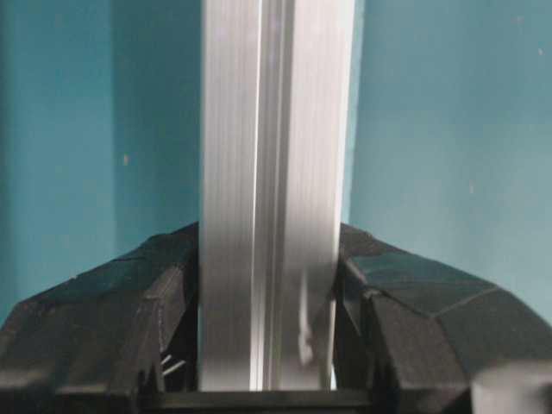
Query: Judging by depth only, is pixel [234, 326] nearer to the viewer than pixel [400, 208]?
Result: Yes.
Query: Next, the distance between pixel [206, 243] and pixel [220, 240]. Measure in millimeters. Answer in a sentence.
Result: Between pixel [206, 243] and pixel [220, 240], the distance is 3 millimeters.
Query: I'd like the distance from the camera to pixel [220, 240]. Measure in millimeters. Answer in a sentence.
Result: Pixel [220, 240] is at a depth of 113 millimeters.
